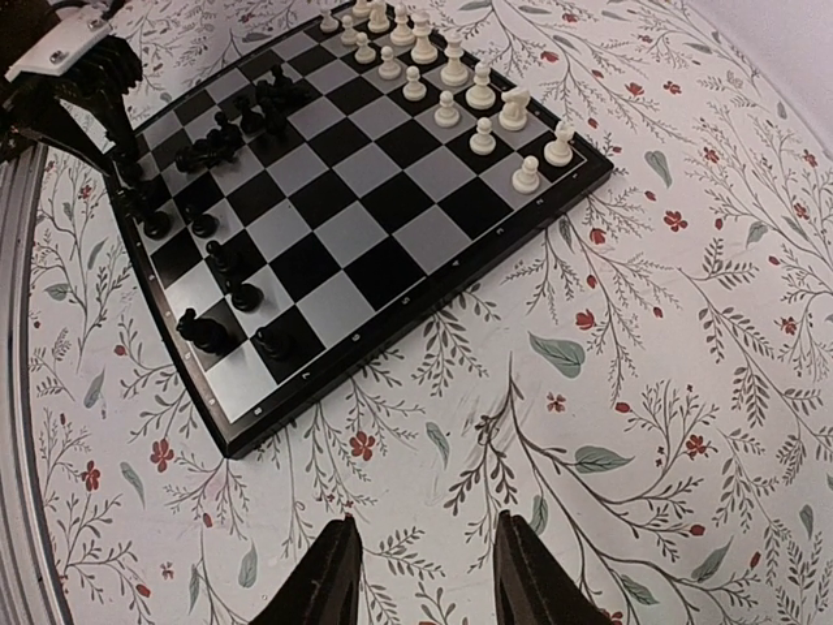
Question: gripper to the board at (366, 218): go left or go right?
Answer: left

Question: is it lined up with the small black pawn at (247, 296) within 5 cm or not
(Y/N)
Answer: N

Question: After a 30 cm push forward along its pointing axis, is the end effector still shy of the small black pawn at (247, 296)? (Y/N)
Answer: N

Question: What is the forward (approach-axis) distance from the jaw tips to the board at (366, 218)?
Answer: 7.2 in

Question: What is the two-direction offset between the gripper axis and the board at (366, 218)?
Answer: 1.2 in to the left, then 1.1 in up

